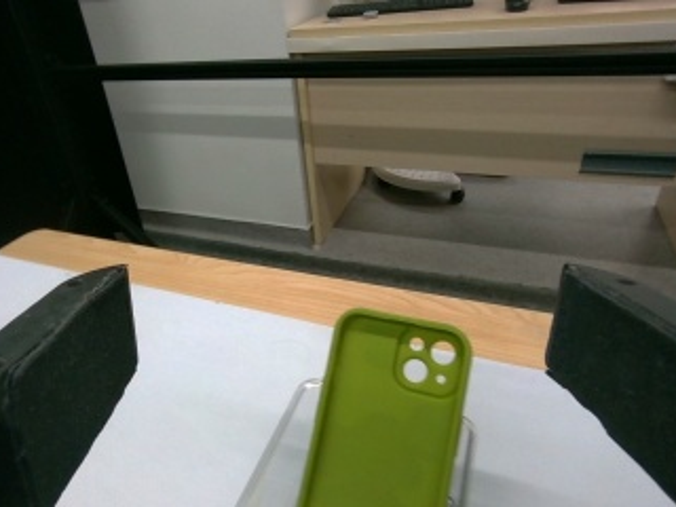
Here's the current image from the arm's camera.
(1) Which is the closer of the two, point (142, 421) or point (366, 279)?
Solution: point (142, 421)
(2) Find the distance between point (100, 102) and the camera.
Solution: 4.5 ft
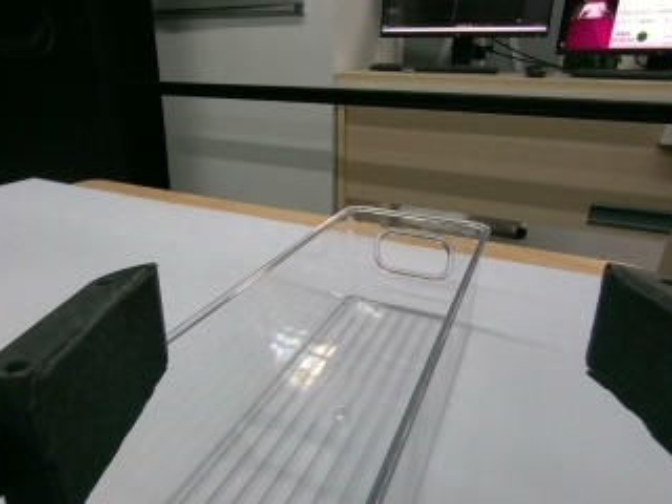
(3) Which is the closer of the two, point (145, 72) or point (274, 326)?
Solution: point (274, 326)
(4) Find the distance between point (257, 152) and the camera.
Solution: 5.6 ft
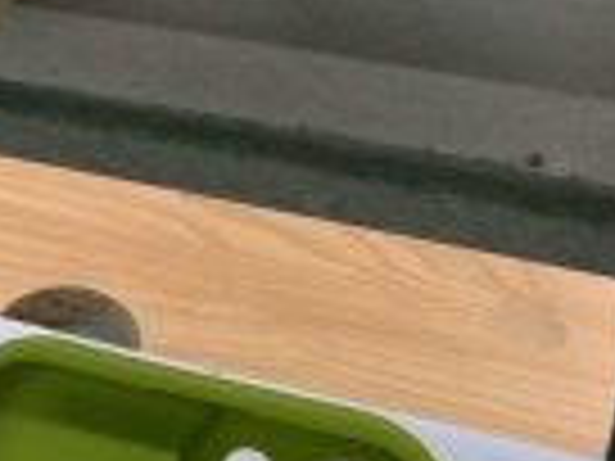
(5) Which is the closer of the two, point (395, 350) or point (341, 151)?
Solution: point (395, 350)
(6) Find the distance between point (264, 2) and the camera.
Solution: 5.6 ft
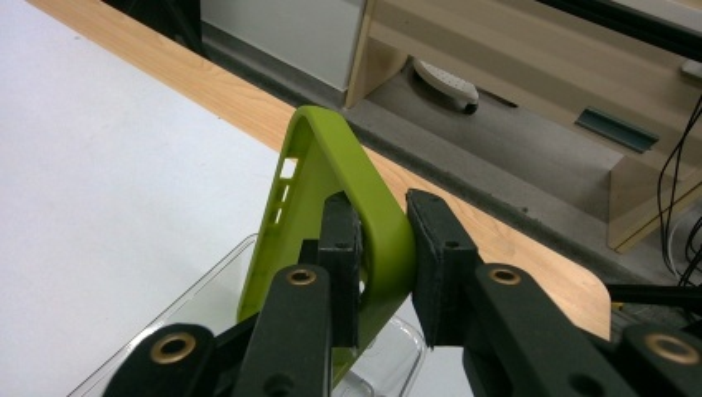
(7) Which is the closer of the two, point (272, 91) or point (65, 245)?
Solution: point (65, 245)
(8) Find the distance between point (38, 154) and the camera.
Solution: 0.9 ft
